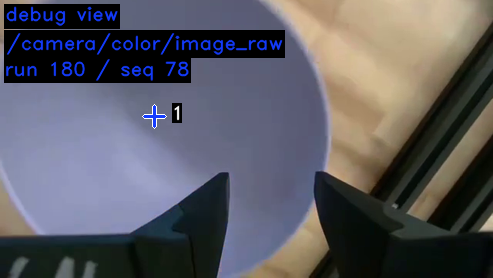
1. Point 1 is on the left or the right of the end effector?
left
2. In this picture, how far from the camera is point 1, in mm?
182 mm
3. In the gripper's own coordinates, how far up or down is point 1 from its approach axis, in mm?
up: 7 mm
